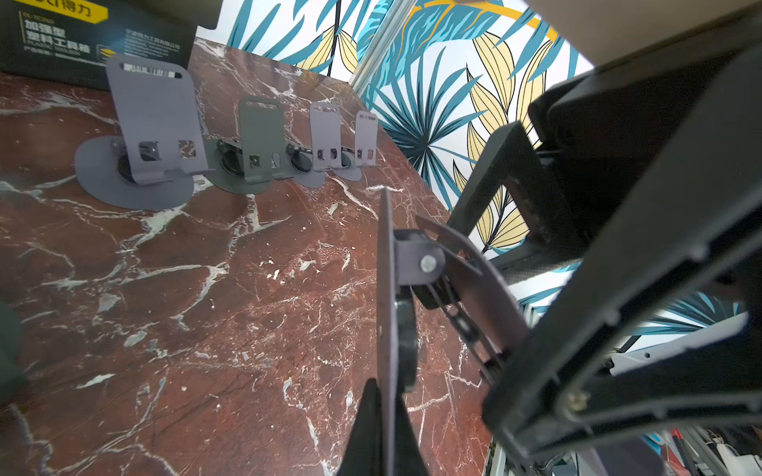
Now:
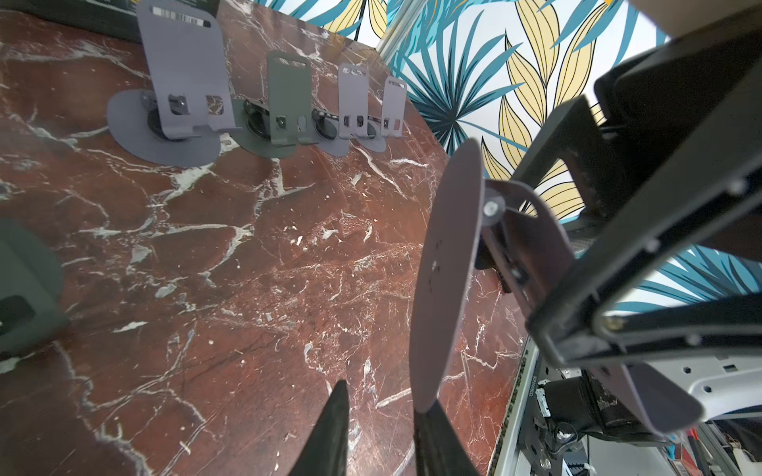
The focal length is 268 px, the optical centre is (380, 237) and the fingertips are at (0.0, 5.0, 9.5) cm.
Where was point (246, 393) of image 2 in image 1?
[222, 440]
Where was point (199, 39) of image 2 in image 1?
[169, 89]
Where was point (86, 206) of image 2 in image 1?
[50, 258]
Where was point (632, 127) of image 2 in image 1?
[568, 154]
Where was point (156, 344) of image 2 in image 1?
[124, 397]
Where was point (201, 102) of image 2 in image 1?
[172, 147]
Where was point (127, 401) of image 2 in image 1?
[91, 462]
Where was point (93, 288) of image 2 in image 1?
[55, 343]
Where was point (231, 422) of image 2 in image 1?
[205, 473]
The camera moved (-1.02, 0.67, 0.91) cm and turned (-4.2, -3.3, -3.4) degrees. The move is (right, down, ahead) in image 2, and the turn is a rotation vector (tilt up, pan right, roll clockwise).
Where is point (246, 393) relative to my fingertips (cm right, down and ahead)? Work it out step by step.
Same point in image 1: (222, 440)
Lens distortion: small
With the camera's turn undone = (222, 440) rotated by (4.2, 3.3, 3.4) degrees = (239, 397)
Parallax in x = 239 - 246 = -7 px, too small to triangulate
Depth by eye ~ 19.5 cm
Right of the camera ~ -9.7 cm
Down from the camera ~ 10.7 cm
From the fingertips = (right, down, depth) - fingertips = (-9.7, 10.7, 19.5) - (0.0, 5.0, 9.5) = (-9.7, 5.7, 10.0) cm
Would closing now pinch that exact spot? no
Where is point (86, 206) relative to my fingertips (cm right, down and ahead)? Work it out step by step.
Same point in image 1: (50, 258)
Lens distortion: small, but non-square pixels can throw off triangulation
Depth by eye ~ 18.9 cm
Right of the camera ~ -20.8 cm
Down from the camera ~ -2.0 cm
From the fingertips = (right, down, depth) - fingertips = (-20.8, -2.0, 18.9) - (0.0, 5.0, 9.5) = (-20.8, -7.0, 9.4) cm
Would closing now pinch that exact spot? no
